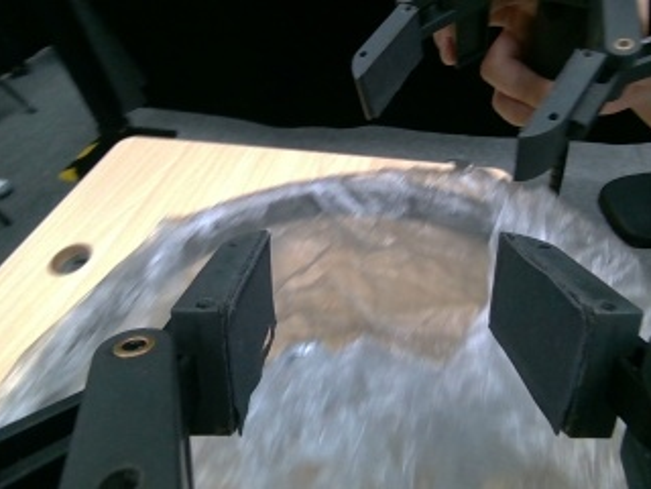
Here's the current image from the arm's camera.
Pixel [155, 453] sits 2.0 inches from the camera.
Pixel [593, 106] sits 5.6 inches from the camera.
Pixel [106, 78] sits 63.3 inches from the camera.
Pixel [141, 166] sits 26.7 inches from the camera.
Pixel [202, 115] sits 69.1 inches from the camera.
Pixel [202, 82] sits 63.1 inches from the camera.
